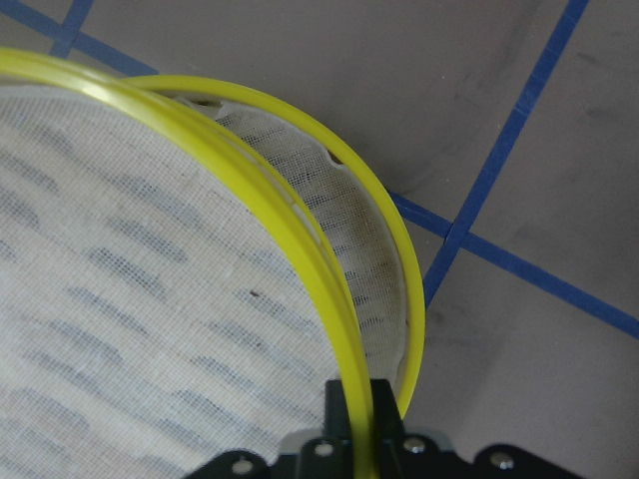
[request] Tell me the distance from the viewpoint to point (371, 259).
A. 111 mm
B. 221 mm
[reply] B
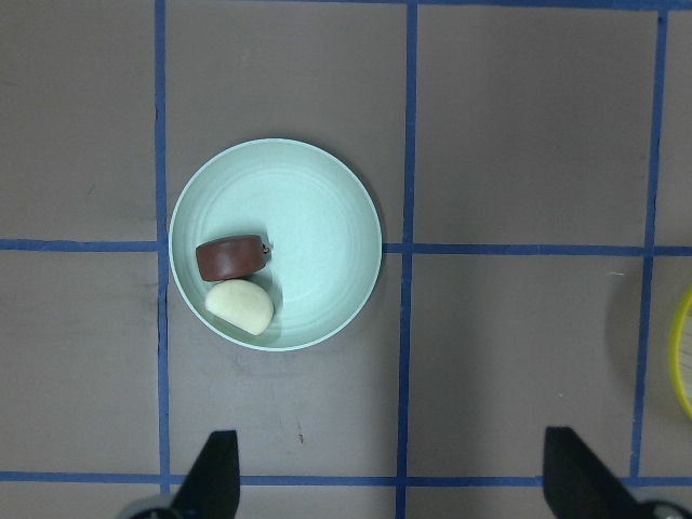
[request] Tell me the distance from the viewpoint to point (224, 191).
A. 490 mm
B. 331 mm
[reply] A
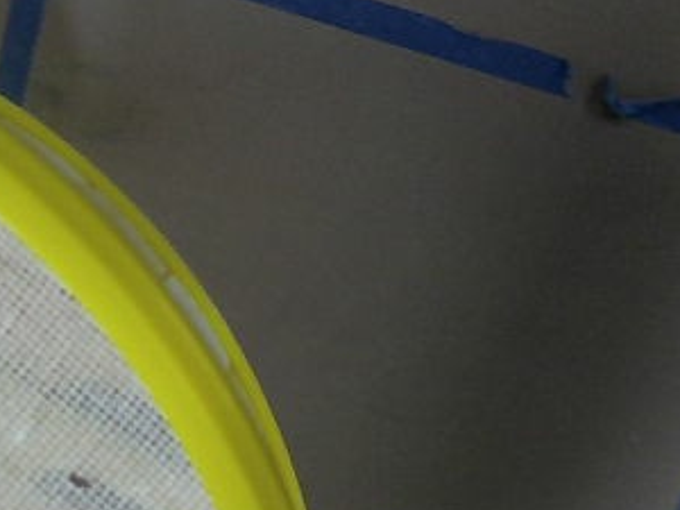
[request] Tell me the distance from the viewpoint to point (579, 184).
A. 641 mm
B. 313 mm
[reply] B
